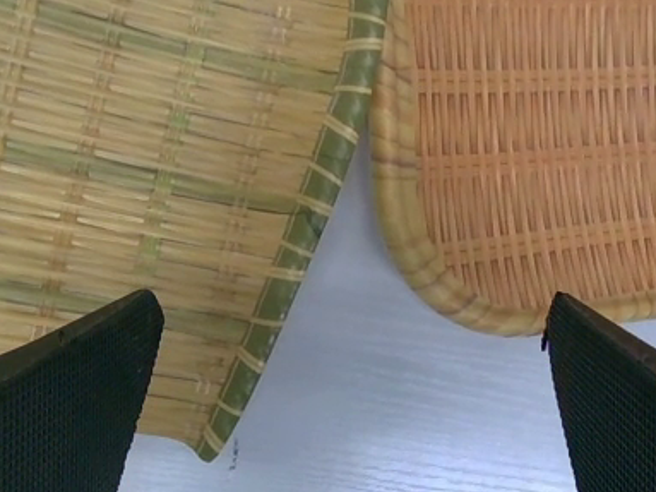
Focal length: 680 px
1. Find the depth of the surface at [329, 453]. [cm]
Approx. 26.3 cm
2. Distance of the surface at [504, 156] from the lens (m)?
Approx. 0.250 m
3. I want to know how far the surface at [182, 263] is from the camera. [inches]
Approx. 8.8 in
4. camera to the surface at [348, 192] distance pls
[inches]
Approx. 10.0 in
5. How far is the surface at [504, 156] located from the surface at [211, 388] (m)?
Approx. 0.134 m
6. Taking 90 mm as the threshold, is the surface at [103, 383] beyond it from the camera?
Yep
